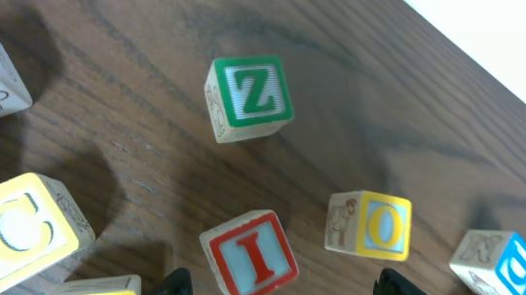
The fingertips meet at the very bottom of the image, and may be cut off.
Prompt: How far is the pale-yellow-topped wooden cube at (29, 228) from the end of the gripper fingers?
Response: 8.1 centimeters

